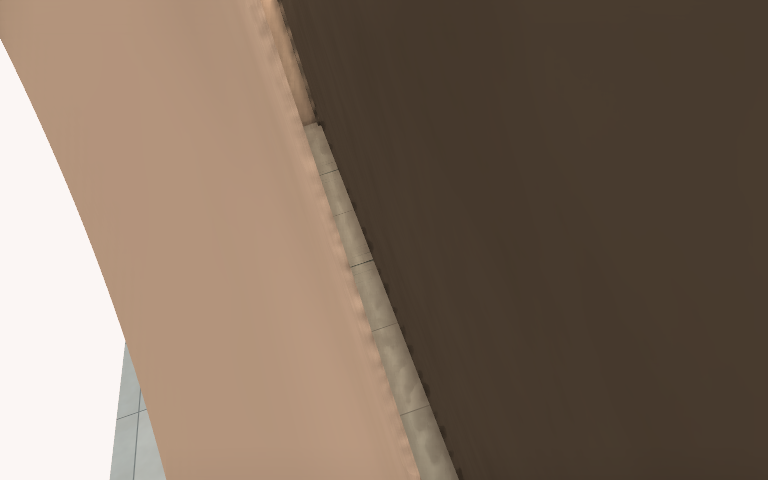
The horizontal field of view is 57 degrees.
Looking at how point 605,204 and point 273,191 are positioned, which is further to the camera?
point 605,204

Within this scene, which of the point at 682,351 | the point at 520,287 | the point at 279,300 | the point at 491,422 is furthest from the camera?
the point at 491,422

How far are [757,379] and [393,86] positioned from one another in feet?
2.115

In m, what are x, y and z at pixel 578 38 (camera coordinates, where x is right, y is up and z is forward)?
(0.077, 0.080, 0.279)

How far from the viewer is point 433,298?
119.0 cm

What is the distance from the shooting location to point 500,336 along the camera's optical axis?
2.220 feet

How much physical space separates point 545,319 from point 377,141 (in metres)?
0.802

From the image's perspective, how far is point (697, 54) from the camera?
8.01 inches

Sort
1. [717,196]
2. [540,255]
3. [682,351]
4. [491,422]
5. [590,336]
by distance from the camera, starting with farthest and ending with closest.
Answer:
1. [491,422]
2. [540,255]
3. [590,336]
4. [682,351]
5. [717,196]

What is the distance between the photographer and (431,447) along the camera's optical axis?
2518mm

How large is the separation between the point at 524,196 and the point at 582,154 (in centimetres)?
11.6

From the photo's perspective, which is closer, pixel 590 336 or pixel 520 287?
pixel 590 336

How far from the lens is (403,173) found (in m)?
1.016

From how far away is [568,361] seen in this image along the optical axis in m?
0.459

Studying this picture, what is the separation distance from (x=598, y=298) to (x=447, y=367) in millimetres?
1032

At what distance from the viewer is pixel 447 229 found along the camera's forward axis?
0.782 meters

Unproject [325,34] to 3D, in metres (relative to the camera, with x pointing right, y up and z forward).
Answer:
(-0.134, 0.470, 1.616)

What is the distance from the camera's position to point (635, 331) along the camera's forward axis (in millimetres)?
324

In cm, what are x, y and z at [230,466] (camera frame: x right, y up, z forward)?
(-0.5, -0.8, 2.5)

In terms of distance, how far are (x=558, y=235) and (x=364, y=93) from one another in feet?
2.762

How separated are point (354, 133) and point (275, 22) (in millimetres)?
3017

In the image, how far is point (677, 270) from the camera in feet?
0.858

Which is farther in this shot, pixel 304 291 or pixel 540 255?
pixel 540 255
